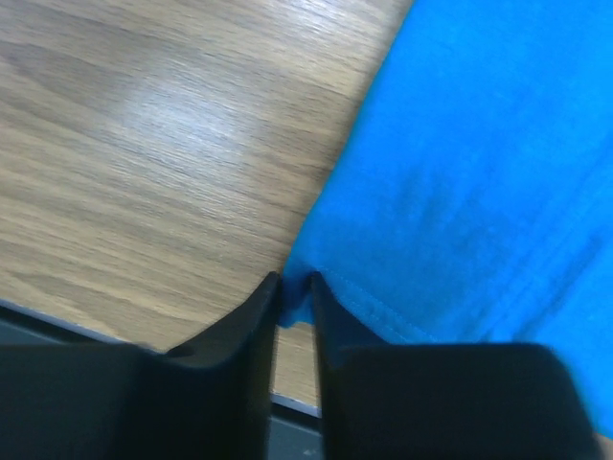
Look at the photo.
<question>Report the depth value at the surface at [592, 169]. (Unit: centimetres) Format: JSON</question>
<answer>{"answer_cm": 12.6}</answer>
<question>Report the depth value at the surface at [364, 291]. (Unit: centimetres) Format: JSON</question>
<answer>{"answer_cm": 15.5}</answer>
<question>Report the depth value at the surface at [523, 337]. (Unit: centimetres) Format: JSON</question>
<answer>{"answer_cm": 15.6}</answer>
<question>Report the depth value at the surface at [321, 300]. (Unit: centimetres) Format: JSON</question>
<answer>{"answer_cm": 11.3}</answer>
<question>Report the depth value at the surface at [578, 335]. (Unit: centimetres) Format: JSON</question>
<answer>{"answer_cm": 15.3}</answer>
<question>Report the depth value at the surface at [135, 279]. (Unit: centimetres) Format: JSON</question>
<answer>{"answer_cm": 16.1}</answer>
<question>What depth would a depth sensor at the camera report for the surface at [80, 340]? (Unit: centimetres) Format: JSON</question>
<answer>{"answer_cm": 17.8}</answer>
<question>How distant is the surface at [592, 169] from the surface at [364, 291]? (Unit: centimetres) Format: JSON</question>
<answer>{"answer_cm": 9.1}</answer>
